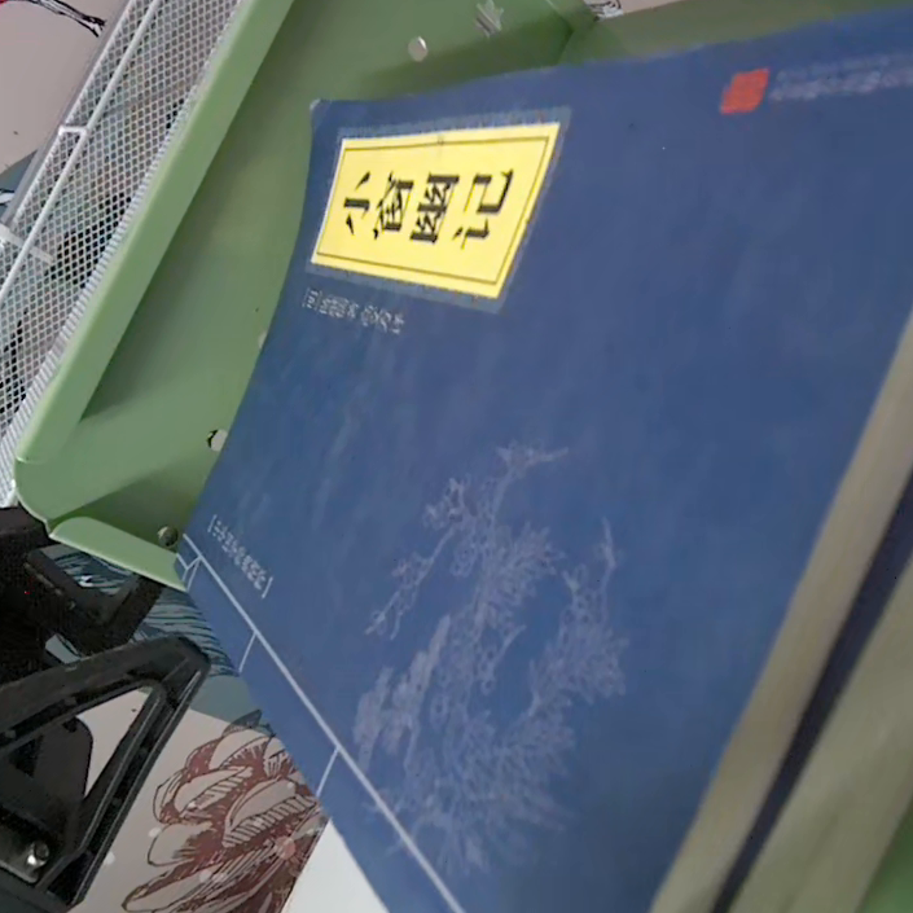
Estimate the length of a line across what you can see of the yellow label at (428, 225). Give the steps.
True span ≈ 3.1 cm
Endpoints: (416, 284), (448, 131)
Span in pixels = √((448 - 416)² + (284 - 131)²) = 156 px
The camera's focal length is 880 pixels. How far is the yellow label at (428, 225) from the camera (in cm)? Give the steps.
Distance = focal length × true span / span in pixels = 880 × 3.1 / 156 = 17.5 cm
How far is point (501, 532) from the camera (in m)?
0.132
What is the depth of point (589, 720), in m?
0.108
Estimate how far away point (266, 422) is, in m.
0.217
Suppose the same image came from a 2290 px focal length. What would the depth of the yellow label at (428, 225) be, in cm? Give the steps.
Distance = focal length × true span / span in pixels = 2290 × 3.1 / 156 = 45.5 cm
